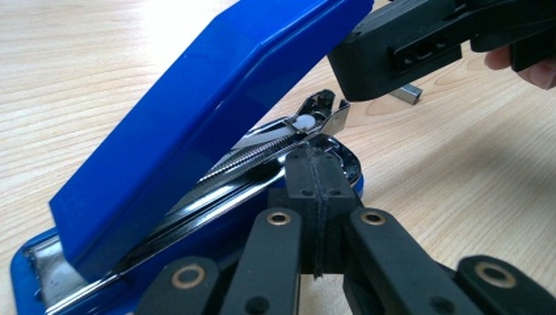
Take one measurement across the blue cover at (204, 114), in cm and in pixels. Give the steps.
Actual size ≈ 2.8 cm
Edges: (164, 74), (233, 143)
Size in the image = √((233 − 164)² + (143 − 74)²) = 98 px
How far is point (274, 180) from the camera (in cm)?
9.4
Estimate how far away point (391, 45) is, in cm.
9.0
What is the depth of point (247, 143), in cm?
10.2
